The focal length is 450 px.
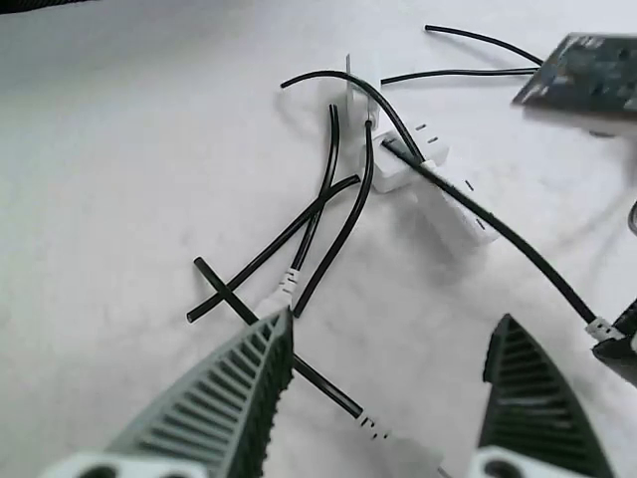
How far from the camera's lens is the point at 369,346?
0.742 ft

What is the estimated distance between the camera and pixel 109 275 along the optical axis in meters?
0.24

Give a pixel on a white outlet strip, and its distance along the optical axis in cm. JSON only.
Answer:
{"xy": [442, 199], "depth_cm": 24.4}

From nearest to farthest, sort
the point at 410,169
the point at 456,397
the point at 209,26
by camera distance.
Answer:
the point at 456,397, the point at 410,169, the point at 209,26

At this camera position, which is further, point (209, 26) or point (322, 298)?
point (209, 26)

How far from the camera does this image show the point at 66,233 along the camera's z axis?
0.823 ft

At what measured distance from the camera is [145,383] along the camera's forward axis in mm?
222

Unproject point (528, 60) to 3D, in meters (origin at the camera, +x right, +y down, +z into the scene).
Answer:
(0.149, -0.118, 0.310)

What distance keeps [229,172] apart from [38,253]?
11.2cm

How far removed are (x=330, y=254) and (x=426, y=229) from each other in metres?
0.06

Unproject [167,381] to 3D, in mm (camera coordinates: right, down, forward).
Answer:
(-69, 72, 222)

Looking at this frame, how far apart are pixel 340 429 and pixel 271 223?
4.35 inches

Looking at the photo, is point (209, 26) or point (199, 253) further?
point (209, 26)

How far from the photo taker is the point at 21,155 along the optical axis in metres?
0.28

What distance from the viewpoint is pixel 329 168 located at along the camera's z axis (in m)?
0.26

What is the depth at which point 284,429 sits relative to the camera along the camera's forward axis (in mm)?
212

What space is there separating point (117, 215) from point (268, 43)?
158mm

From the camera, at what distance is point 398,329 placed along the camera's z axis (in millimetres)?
229
